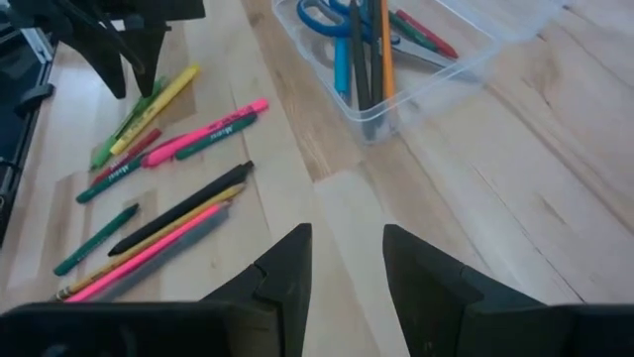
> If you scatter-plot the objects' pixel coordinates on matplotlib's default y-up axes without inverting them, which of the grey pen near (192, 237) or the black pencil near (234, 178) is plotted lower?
the black pencil
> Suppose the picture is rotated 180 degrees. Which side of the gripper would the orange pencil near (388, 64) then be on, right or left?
left
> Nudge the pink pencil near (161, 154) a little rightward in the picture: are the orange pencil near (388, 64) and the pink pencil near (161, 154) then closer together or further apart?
closer together
